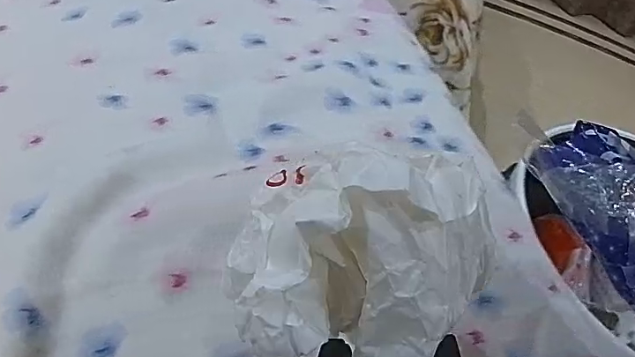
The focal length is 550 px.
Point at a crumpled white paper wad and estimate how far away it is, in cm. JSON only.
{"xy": [360, 253], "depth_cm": 10.4}
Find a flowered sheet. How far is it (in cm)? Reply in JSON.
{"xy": [55, 164], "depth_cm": 18.4}
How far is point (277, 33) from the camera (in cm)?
28.3
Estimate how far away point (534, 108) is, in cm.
129.7
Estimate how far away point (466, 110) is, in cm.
86.4
